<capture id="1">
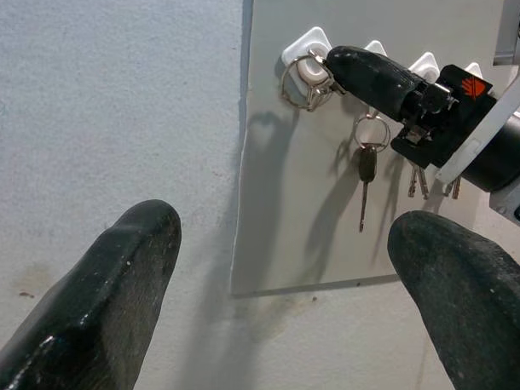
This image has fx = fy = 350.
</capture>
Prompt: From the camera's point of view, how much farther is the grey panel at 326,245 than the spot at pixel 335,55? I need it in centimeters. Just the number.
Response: 9.5

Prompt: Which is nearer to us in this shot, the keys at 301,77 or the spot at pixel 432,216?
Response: spot at pixel 432,216

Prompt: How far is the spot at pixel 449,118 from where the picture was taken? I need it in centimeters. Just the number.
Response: 20.2

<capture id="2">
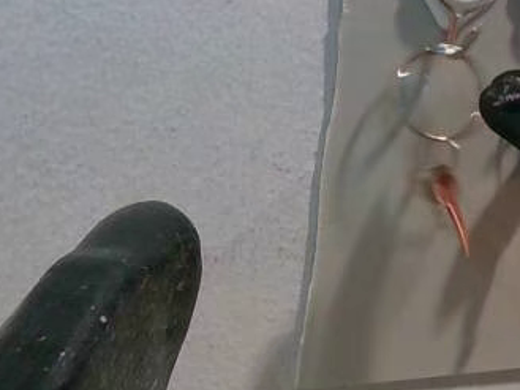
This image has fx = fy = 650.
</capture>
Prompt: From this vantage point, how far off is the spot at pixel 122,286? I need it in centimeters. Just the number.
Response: 7.4

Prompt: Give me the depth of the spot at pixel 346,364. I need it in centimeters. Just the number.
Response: 30.5

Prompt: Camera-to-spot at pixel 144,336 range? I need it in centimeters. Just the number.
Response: 7.9

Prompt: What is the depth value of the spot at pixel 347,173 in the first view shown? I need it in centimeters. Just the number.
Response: 31.1

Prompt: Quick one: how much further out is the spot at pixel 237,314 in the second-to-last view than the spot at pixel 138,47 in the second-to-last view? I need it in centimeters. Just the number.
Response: 8.5

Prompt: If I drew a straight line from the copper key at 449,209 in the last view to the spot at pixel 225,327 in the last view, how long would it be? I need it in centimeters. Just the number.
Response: 11.6

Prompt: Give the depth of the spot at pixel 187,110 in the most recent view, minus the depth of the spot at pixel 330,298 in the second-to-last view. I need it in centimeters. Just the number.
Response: -9.2

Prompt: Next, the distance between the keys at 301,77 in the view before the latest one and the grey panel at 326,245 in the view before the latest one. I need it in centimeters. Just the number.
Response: 15.3

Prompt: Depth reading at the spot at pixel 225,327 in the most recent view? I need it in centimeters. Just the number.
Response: 28.5

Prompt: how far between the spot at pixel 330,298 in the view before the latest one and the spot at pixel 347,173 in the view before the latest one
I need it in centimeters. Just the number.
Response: 12.9

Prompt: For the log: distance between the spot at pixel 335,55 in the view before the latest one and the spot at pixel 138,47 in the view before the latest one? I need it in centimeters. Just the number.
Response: 13.1

